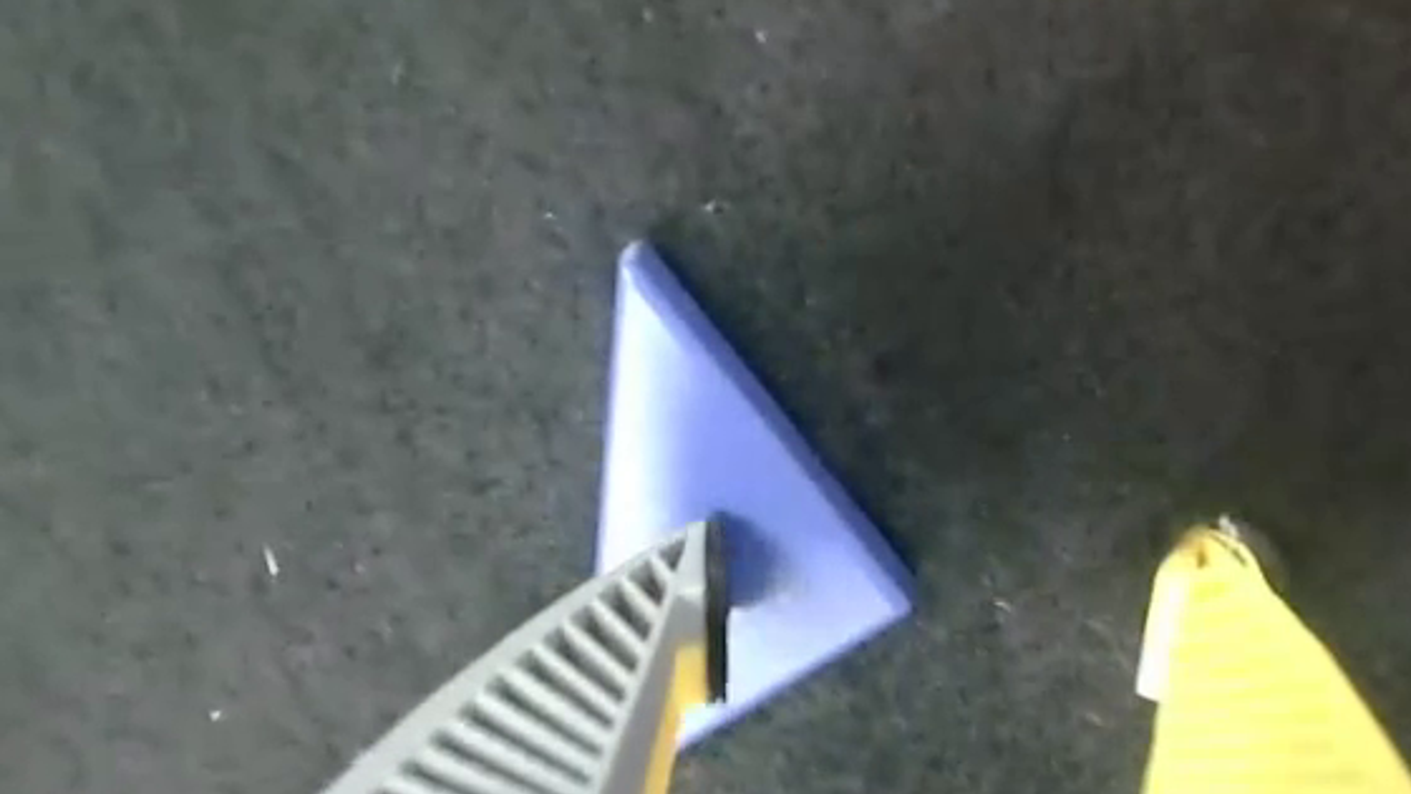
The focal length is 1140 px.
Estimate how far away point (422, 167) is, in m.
0.118
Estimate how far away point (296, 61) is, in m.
0.116
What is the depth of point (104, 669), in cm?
14.3
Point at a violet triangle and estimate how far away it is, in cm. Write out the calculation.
Position in the image: (731, 465)
Edges: (610, 360), (803, 673)
Apparent size = √((803 - 610)² + (673 - 360)²) = 368 px
Real size ≈ 4.0 cm
Depth = focal length × real size / apparent size = 1140 × 4.0 / 368 = 12.4 cm
